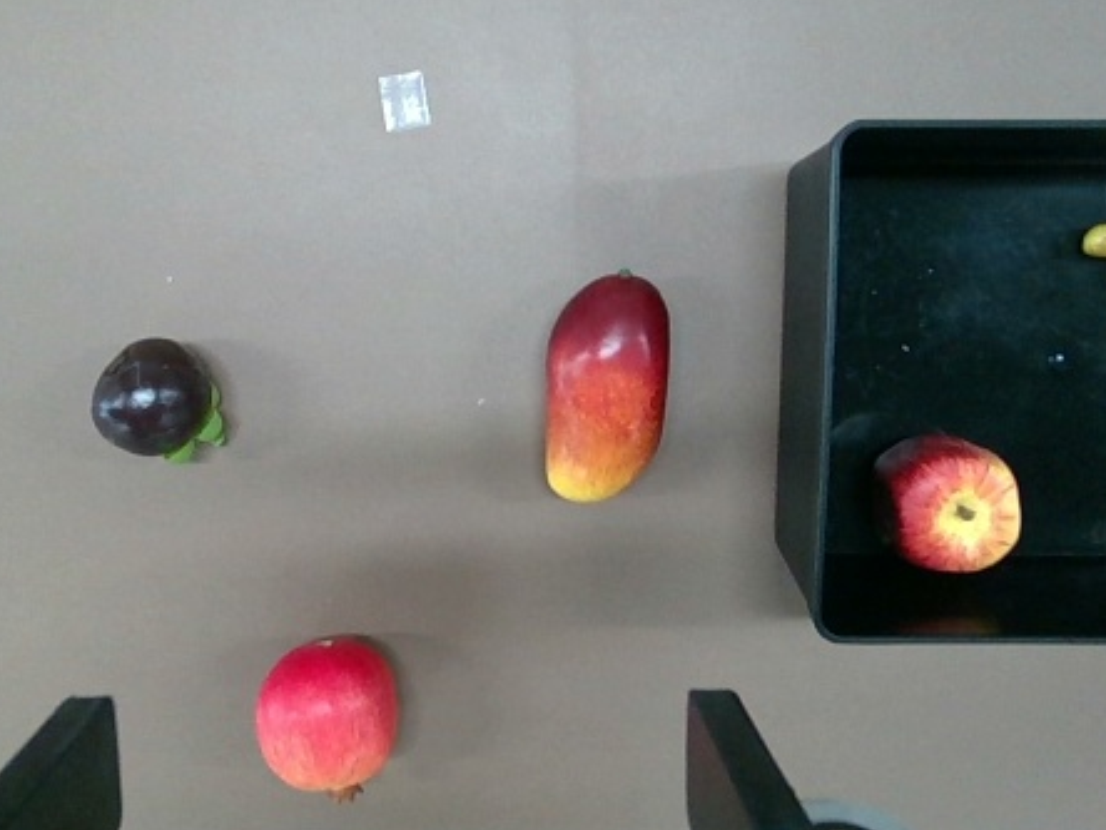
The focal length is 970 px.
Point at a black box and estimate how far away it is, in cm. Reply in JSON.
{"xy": [945, 302], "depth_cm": 53.0}
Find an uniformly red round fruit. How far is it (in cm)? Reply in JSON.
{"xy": [330, 699], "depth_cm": 50.2}
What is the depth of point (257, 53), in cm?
52.4
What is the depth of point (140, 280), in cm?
54.0
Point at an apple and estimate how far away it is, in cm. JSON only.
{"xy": [950, 494], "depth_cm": 47.9}
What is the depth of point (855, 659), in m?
0.56
